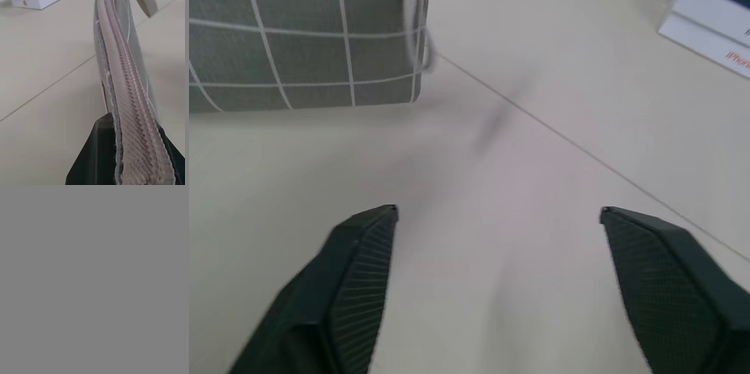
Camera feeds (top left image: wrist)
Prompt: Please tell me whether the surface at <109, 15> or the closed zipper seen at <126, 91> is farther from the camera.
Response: the surface at <109, 15>

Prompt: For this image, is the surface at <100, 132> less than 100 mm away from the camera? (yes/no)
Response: yes

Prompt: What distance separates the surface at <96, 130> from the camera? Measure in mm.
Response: 74 mm

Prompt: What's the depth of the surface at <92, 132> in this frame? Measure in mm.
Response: 75 mm

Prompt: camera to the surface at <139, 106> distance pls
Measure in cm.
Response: 6.6 cm

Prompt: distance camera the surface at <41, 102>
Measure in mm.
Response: 270 mm

